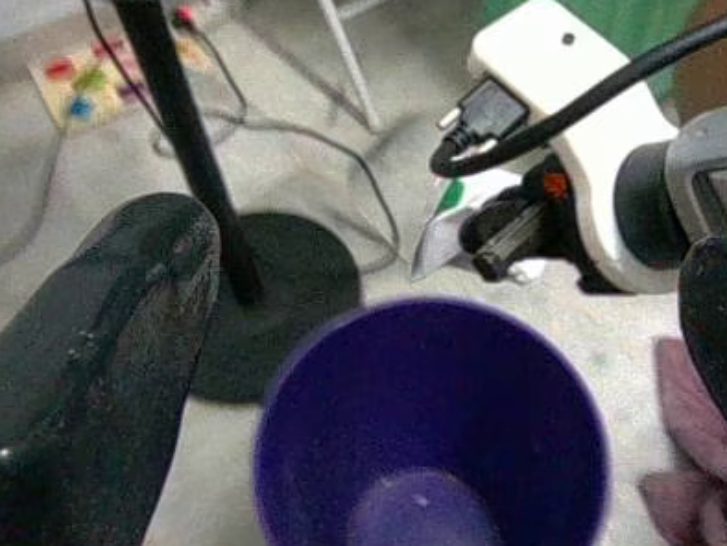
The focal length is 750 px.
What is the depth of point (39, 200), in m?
1.050
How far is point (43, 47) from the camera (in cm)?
121.8
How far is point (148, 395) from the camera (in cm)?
7.6
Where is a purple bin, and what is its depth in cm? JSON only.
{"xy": [432, 467], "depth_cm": 80.7}
